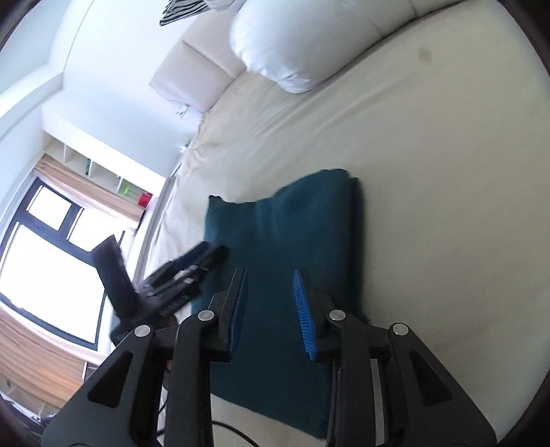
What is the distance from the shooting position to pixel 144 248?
144.0 cm

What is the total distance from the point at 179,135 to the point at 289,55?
2.082 m

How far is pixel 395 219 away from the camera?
16.3 centimetres

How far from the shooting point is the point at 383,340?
0.063 m

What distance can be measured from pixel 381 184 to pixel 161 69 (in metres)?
1.933

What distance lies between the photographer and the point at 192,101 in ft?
5.015

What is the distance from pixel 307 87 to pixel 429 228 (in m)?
0.309

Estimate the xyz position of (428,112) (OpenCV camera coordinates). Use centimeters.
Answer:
(17.7, -12.1, 16.2)

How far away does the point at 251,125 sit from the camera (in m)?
0.555

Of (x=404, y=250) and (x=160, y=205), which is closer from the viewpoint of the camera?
(x=404, y=250)

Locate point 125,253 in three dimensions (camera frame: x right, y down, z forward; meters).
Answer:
(-1.800, 0.392, 2.206)

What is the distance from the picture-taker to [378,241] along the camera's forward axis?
0.547 ft

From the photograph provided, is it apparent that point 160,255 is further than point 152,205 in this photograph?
No

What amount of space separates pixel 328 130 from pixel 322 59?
0.382 feet

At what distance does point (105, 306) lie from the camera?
176.1cm

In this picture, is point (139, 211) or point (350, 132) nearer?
point (350, 132)

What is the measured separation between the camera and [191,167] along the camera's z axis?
916 millimetres
